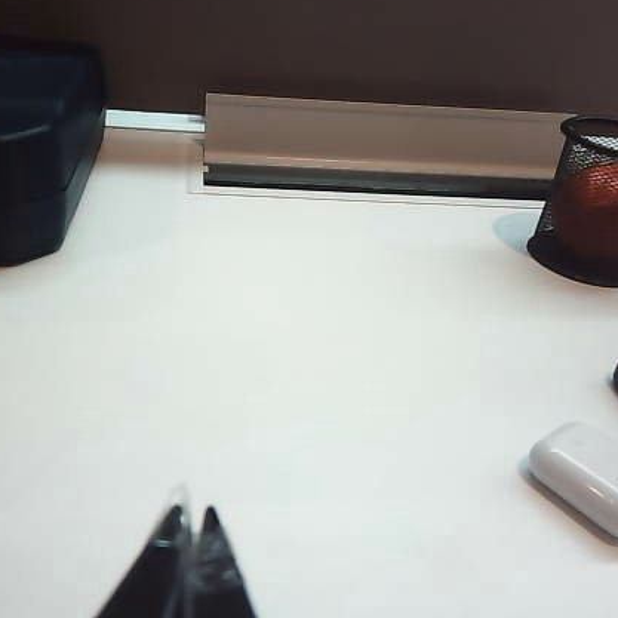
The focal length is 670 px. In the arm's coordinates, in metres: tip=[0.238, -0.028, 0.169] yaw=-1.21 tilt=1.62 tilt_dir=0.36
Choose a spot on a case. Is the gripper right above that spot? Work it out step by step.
Case: at (602, 480)
Spot straight below the gripper: below the image
Error right in the image ≈ 0.161 m
Error up in the image ≈ 0.153 m
Image right, in the arm's axes = (cos(yaw), sin(yaw)) = (cos(-1.21), sin(-1.21)) = (0.353, -0.936)
Image up, in the arm's axes = (-sin(yaw), cos(yaw)) = (0.936, 0.353)
Move = error right * image right + error up * image up = 0.161 * (0.353, -0.936) + 0.153 * (0.936, 0.353) = (0.200, -0.097) m
New position = tip + move = (0.238, -0.028) + (0.200, -0.097) = (0.438, -0.125) m
Length of the move = sqrt(0.200^2 + (-0.097)^2) = 0.222 m
Lined up (within 0.02 m)? 0.222 >= 0.02, so no
